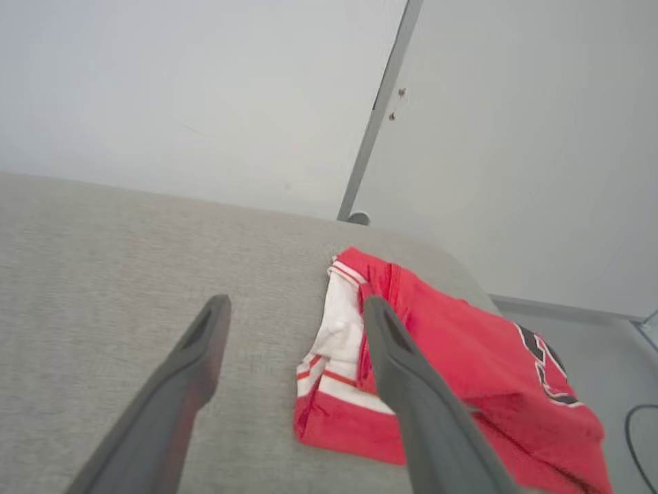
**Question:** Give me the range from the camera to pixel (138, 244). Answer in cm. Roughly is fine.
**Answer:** 27cm

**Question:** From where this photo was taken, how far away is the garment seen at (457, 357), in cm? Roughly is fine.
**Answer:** 19cm

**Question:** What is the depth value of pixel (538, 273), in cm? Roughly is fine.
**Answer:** 80cm

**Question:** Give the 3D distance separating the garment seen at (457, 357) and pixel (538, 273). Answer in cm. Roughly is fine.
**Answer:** 73cm

